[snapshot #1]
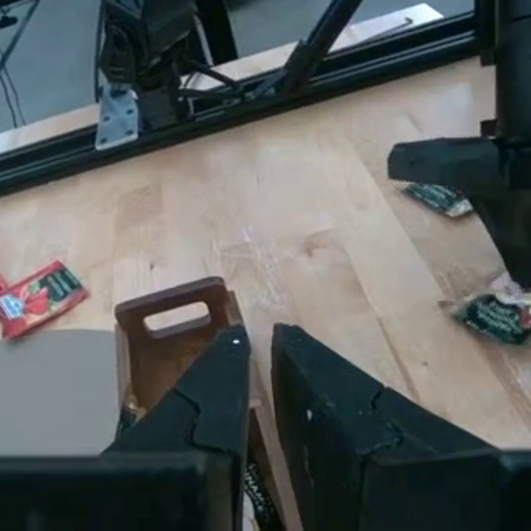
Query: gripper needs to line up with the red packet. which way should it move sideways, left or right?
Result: left
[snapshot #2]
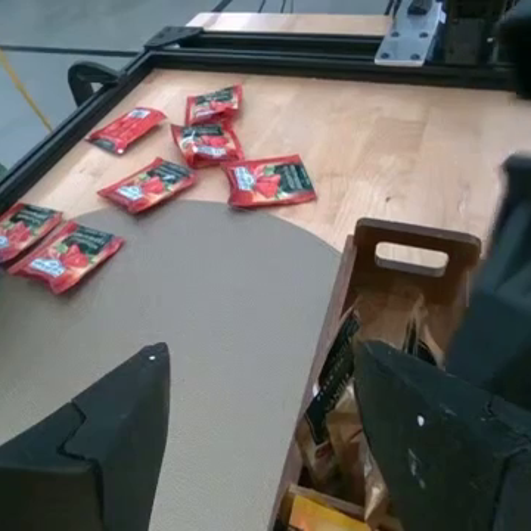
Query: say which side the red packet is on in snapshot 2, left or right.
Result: left
